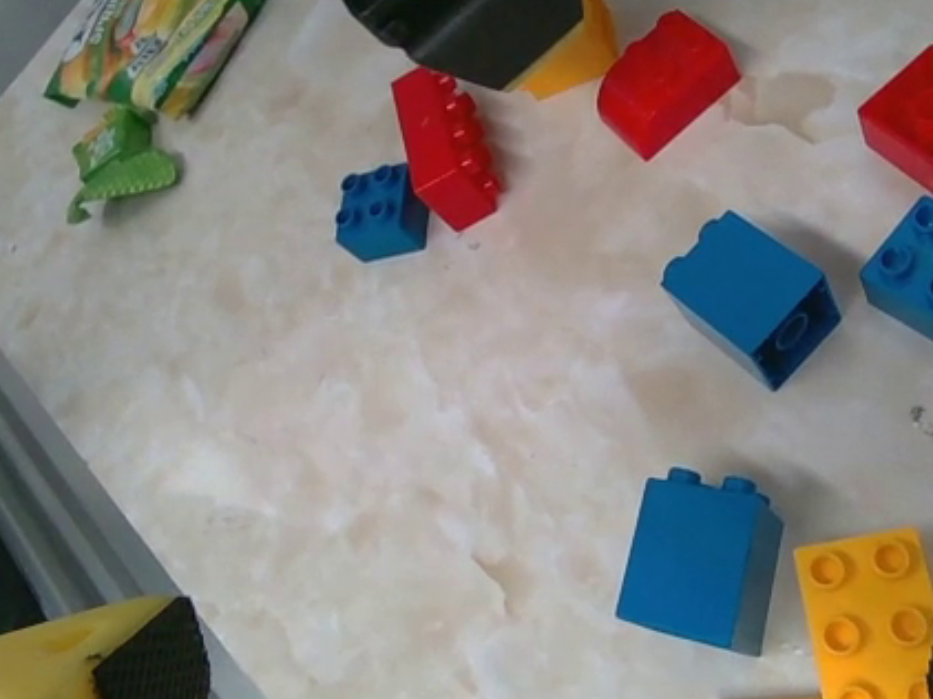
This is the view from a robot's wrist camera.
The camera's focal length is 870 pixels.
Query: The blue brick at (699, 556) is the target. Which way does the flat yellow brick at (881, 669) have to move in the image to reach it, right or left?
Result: left
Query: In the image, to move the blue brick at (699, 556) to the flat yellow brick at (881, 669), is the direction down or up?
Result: down
